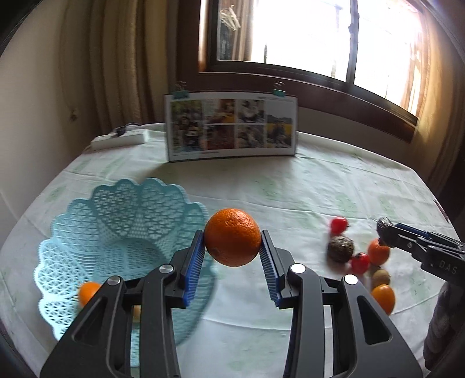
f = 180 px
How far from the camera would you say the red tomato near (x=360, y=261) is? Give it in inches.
6.4
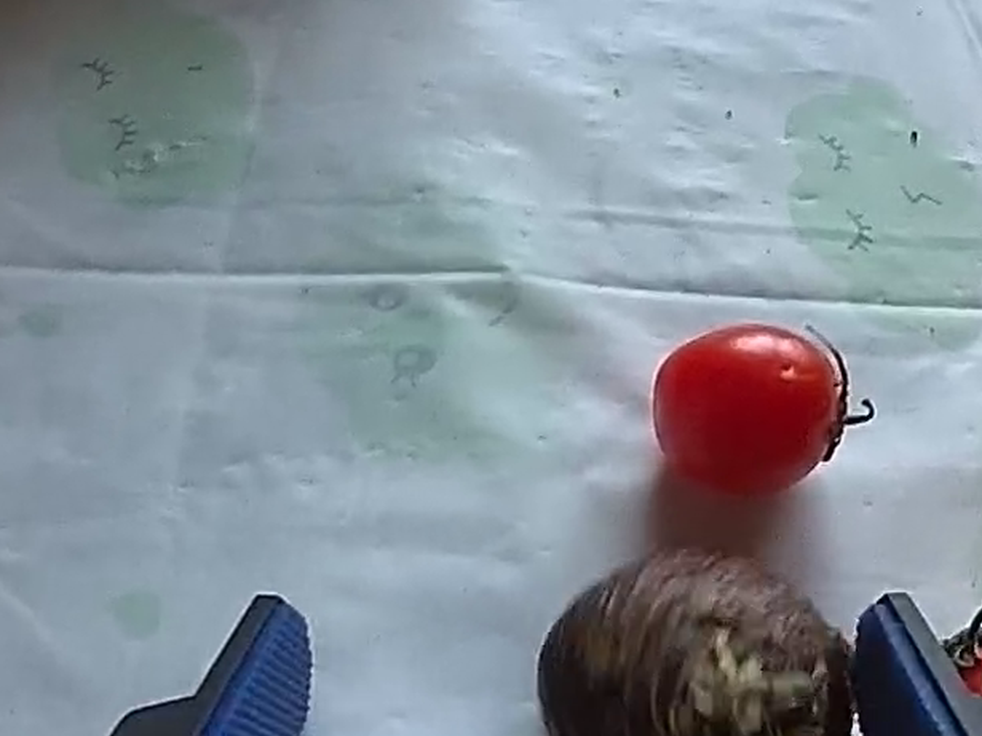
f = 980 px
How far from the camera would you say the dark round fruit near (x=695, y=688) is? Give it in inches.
4.2
